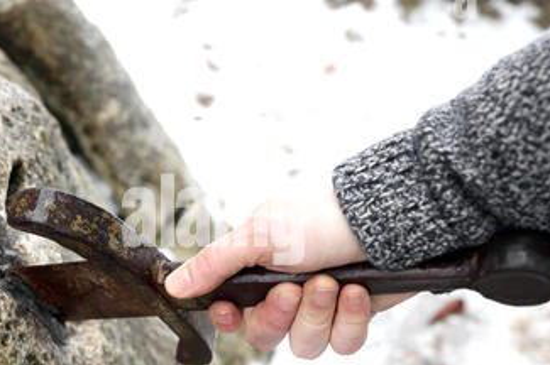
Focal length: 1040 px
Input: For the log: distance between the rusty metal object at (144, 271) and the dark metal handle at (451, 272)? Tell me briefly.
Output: Roughly 21.4cm.
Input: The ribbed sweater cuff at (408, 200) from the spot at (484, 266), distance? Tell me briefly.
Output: About 6.7cm, straight-line.
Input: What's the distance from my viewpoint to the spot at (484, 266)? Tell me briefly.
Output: The depth is 65.4cm.
